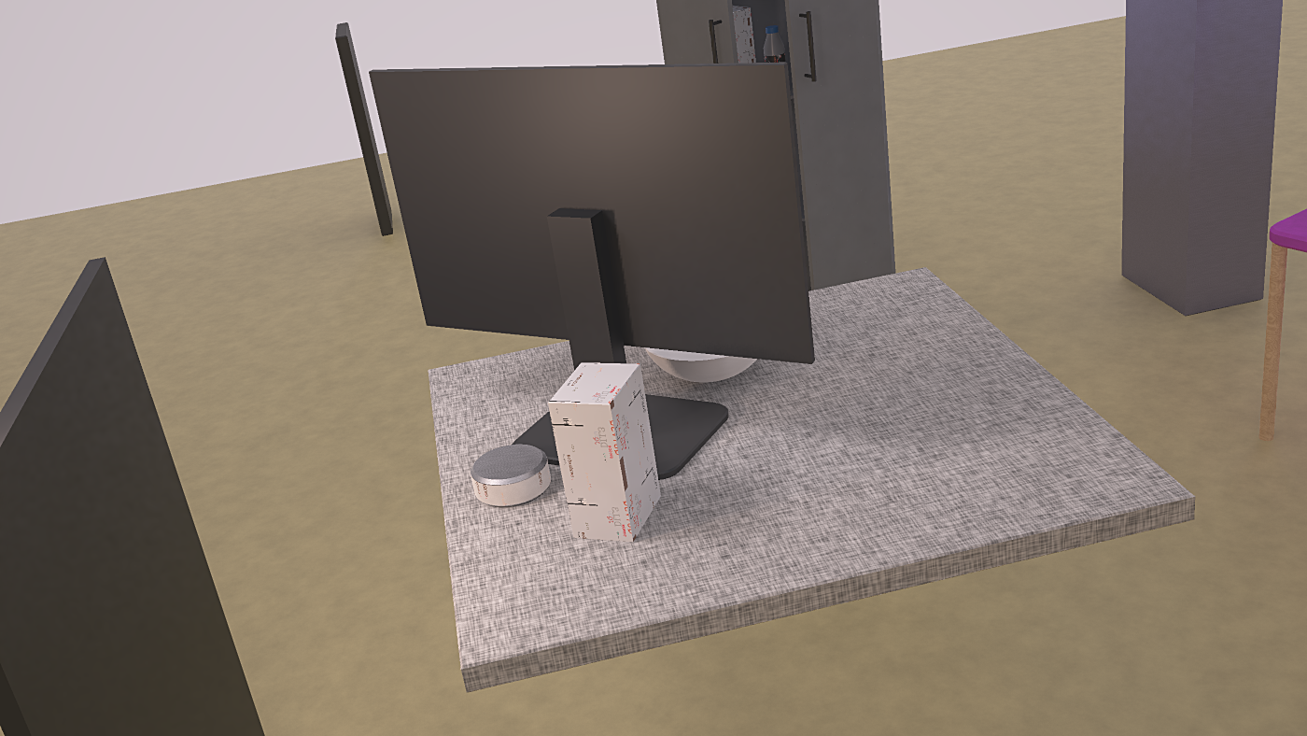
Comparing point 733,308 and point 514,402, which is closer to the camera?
point 733,308

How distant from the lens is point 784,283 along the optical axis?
1.339 metres

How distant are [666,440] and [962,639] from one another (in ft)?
3.337

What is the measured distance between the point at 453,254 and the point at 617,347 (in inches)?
9.25

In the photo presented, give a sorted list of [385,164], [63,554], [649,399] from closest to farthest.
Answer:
[63,554], [649,399], [385,164]

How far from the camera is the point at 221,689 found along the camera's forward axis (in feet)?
5.838

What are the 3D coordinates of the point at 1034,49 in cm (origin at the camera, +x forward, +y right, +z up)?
(591.7, 171.1, 142.6)

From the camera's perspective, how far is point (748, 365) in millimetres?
1612

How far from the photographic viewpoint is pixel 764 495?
4.513 feet

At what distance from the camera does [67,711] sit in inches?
47.41

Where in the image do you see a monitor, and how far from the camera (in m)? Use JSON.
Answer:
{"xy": [607, 215], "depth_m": 1.407}

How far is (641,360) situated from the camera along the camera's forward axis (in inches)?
67.75

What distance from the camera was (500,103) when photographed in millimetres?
1409

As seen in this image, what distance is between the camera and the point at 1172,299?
3.328m

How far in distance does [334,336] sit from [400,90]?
2.575m

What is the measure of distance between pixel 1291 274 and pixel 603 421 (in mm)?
2765

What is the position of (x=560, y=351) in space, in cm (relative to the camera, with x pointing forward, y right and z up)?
(178.1, -12.5, 2.2)

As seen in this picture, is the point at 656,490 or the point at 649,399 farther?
the point at 649,399
